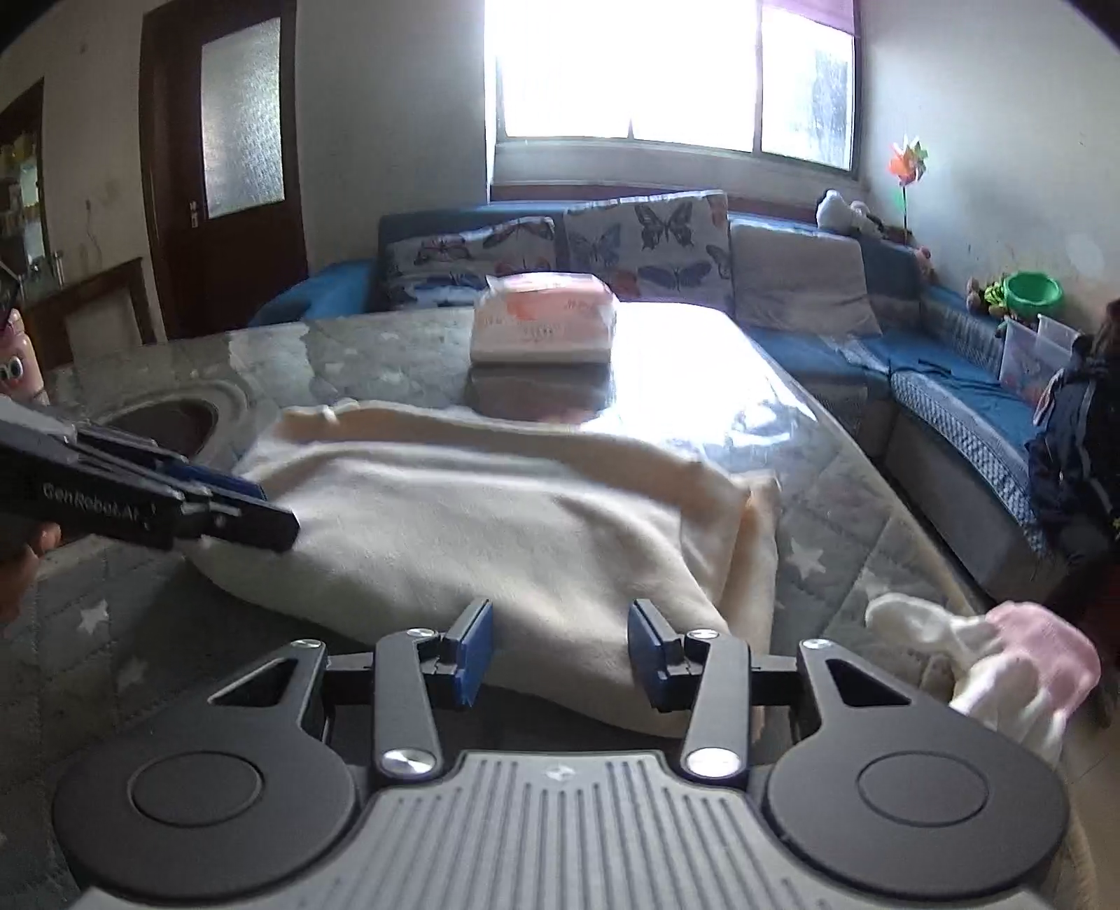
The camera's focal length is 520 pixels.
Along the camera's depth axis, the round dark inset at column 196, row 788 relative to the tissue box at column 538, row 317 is closer.
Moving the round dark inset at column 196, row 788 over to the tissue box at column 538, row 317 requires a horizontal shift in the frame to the right.
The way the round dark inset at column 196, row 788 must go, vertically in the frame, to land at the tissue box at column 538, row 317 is up.
